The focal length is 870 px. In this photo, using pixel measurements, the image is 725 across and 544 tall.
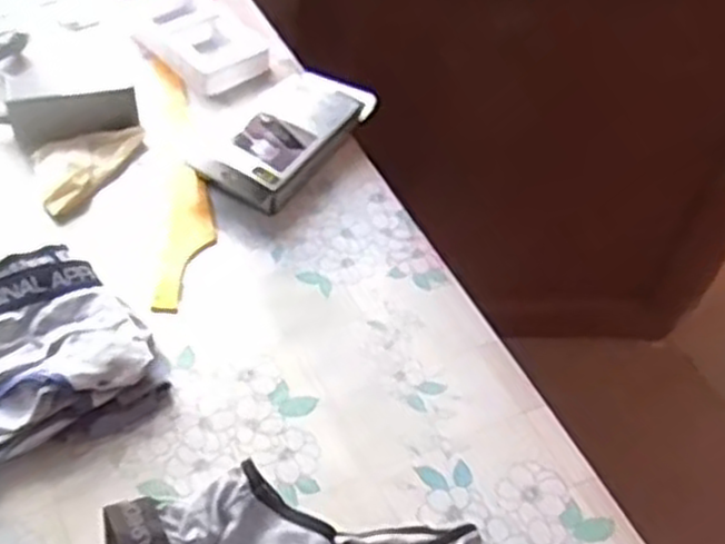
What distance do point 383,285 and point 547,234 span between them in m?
0.921

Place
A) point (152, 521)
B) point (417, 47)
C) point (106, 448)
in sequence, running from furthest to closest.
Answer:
point (417, 47)
point (106, 448)
point (152, 521)

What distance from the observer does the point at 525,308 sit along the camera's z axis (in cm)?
181.8

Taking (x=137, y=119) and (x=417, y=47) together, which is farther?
(x=417, y=47)

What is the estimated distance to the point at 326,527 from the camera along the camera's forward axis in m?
0.617

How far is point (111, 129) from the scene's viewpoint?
924 millimetres

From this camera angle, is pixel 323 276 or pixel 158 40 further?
pixel 158 40

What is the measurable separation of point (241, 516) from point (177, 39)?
23.67 inches

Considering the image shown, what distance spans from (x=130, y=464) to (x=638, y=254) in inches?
51.90

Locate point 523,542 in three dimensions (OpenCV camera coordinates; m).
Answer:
(0.123, 0.208, 0.662)

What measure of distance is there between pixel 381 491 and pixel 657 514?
1312 mm

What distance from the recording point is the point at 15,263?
72.7 cm

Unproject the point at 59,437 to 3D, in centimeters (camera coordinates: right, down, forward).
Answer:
(-24.1, 13.2, 67.0)

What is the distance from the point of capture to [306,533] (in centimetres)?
60.4

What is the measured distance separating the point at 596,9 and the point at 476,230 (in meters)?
0.443

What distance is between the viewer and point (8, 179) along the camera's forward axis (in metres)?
0.874

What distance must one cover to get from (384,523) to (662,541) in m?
1.325

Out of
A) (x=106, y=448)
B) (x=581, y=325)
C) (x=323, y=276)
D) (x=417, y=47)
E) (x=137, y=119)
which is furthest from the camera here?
(x=581, y=325)

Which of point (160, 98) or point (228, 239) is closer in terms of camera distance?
point (228, 239)

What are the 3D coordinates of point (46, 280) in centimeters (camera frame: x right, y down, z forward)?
(-26.8, 0.7, 72.2)

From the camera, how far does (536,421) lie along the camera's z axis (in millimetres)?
735

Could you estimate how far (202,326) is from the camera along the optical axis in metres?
0.770

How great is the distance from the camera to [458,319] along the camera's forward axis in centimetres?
80.6
